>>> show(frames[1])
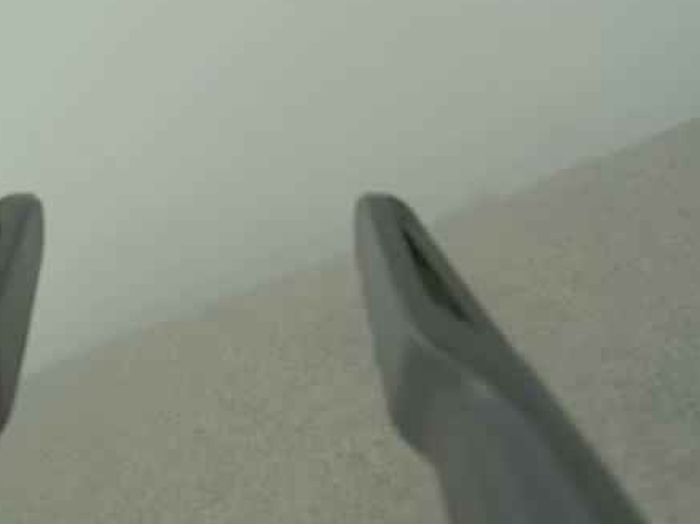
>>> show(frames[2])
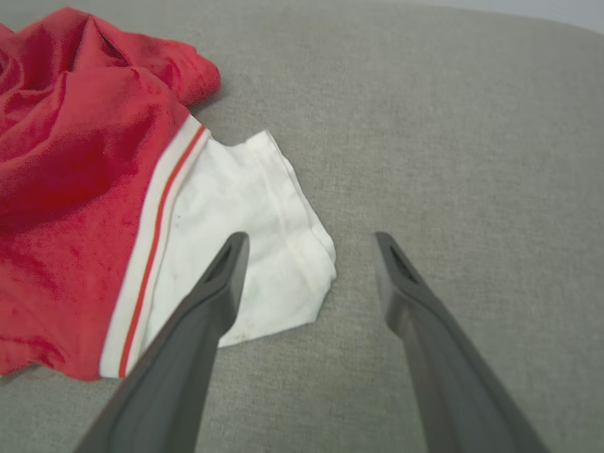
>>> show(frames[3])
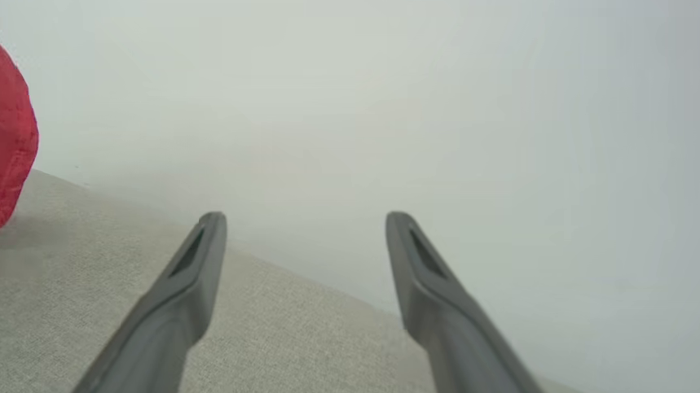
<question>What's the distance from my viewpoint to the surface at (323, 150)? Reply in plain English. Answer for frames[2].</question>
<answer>It's 21.7 cm away.</answer>
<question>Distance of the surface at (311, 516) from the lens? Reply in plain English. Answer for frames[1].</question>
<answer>32.5 cm or so.</answer>
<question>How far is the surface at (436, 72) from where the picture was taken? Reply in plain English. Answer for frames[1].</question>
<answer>61.5 cm from the camera.</answer>
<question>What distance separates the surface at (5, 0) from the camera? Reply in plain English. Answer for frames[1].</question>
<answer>Looks like 56.8 cm.</answer>
